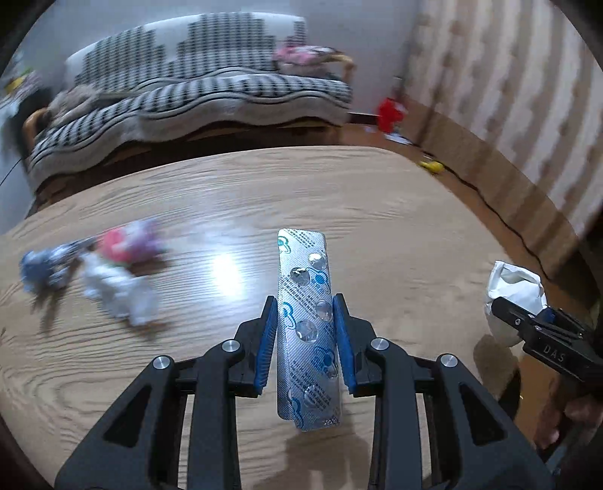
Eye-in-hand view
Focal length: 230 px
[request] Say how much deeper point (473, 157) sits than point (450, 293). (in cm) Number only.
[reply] 112.4
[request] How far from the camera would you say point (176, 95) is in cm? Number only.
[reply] 68.7
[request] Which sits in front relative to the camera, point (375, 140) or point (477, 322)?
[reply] point (477, 322)
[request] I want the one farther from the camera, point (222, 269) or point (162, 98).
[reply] point (162, 98)
